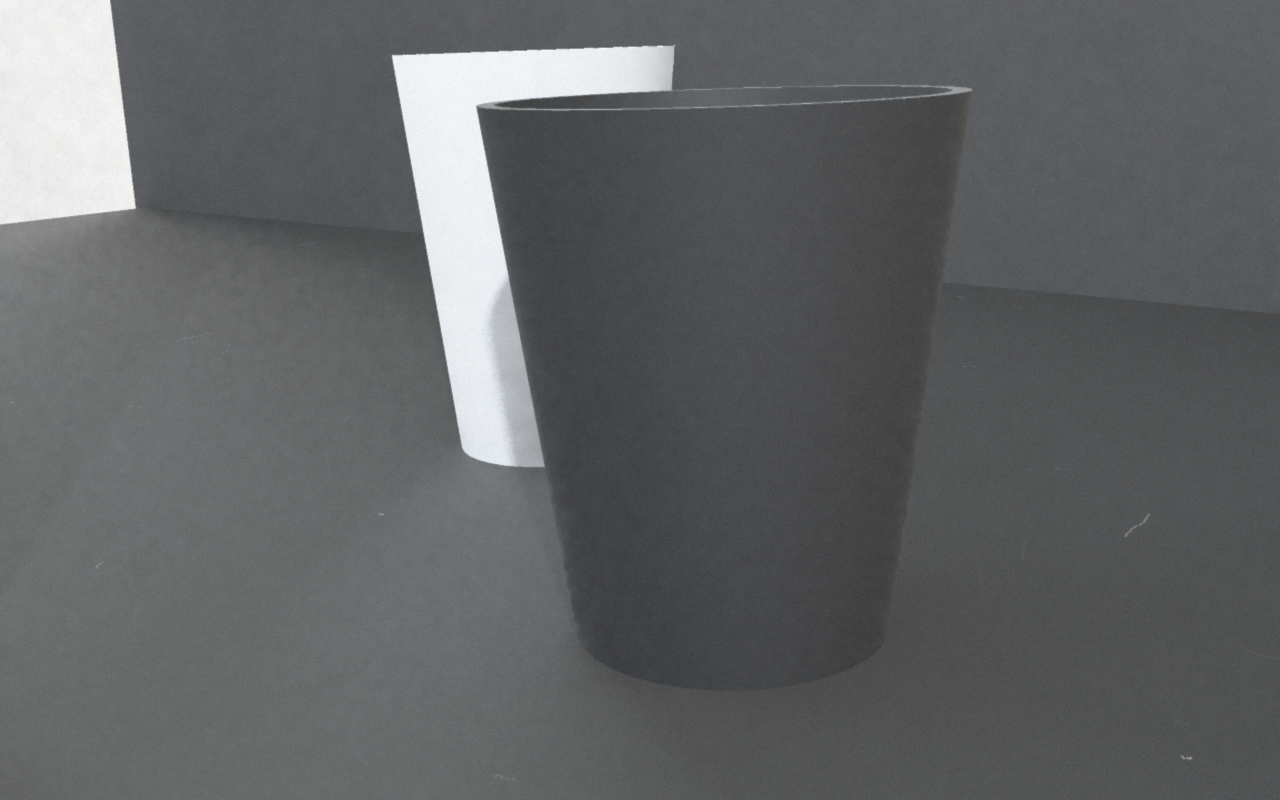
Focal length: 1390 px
How far is it from pixel (x=697, y=503) over to the cup @ (x=728, y=359)? Answer in inches. Round it. Number only.
1

How far into the scene is pixel (x=709, y=488), counting from the camera? Answer in inches. Round it. Number only.
8

The cup @ (x=728, y=359) and pixel (x=947, y=383): which of them is farther from the lens?
pixel (x=947, y=383)

Who is nearer to the camera, pixel (x=697, y=503) or pixel (x=495, y=407)?
pixel (x=697, y=503)

please estimate depth for pixel (x=479, y=213)
Answer in inches. Round it. Number only.
13

i need the depth for pixel (x=600, y=550)
Answer in inches. Round it. Number only.
9

what is distance of pixel (x=604, y=507) to the camera
Answer in inches. Round it. Number only.
9

